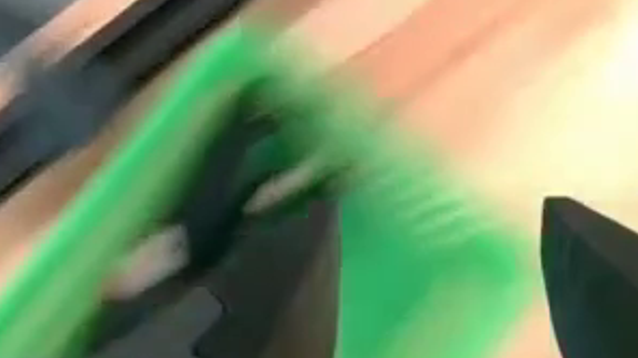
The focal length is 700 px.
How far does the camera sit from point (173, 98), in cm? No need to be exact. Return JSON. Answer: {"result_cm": 20}
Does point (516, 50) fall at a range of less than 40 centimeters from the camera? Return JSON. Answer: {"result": true}
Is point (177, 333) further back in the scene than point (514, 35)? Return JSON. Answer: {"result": false}
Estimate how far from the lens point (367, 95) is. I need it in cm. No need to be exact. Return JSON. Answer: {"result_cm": 25}
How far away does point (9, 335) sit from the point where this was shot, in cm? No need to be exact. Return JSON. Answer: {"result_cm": 21}
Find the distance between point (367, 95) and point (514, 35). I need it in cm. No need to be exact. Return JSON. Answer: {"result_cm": 6}
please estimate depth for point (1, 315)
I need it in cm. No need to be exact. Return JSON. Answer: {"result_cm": 21}
